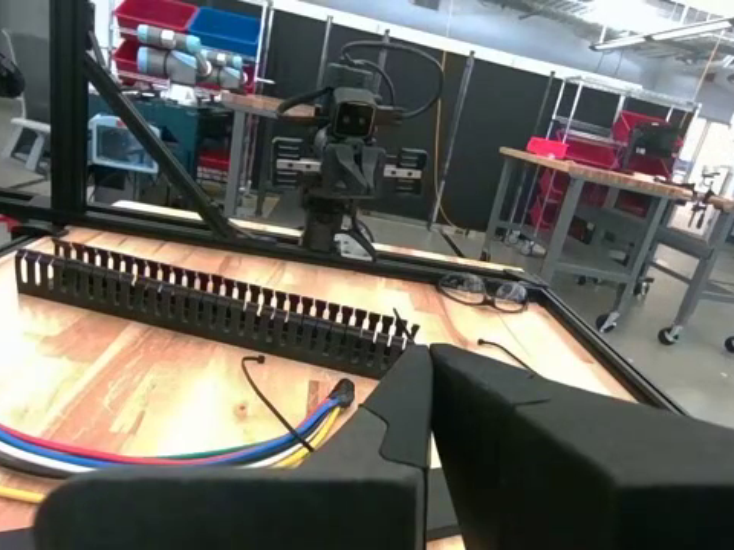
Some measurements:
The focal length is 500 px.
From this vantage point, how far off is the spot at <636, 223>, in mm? 3406 mm.
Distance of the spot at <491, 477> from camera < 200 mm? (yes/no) Yes.
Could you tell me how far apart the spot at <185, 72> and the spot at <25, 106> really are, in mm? 998 mm.
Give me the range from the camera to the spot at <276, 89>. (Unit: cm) 464.4 cm.
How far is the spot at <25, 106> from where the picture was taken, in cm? 269.3 cm.
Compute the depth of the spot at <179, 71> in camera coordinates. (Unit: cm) 241.4 cm.
